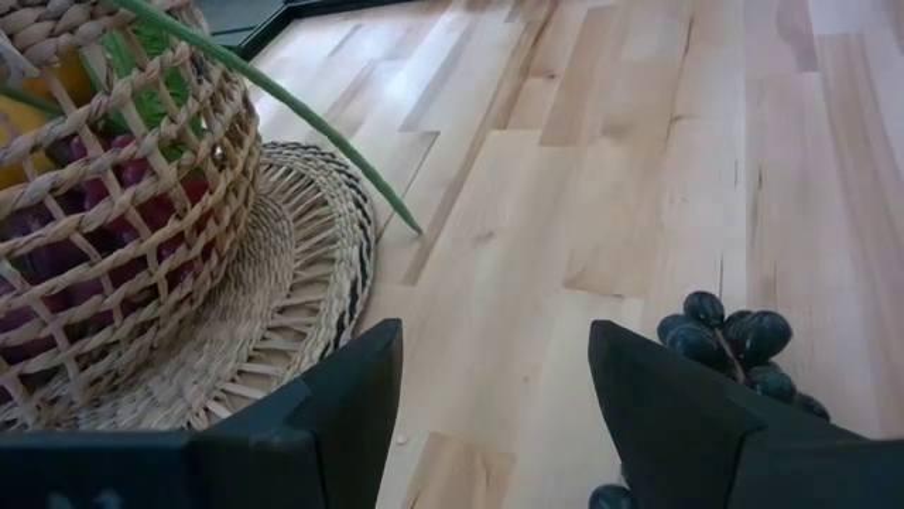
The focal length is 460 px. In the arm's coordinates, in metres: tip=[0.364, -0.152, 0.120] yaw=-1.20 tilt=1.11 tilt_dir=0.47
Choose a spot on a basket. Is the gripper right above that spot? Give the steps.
Basket: pixel (127, 202)
Going straight down, the gripper lands at: (532, 490)
Error right in the image ≈ -0.177 m
Error up in the image ≈ 0.111 m
Image right, in the arm's axes = (cos(yaw), sin(yaw)) = (cos(-1.20), sin(-1.20)) = (0.362, -0.932)
Image up, in the arm's axes = (-sin(yaw), cos(yaw)) = (0.932, 0.362)
Move = error right × image right + error up × image up = -0.177 × (0.362, -0.932) + 0.111 × (0.932, 0.362) = (0.039, 0.205) m
Goal = tip + move = (0.364, -0.152) + (0.039, 0.205) = (0.403, 0.053) m
Distance to move = √(0.039² + 0.205²) = 0.209 m
Lined up (within 0.02 m)? 0.209 ≥ 0.02, so no
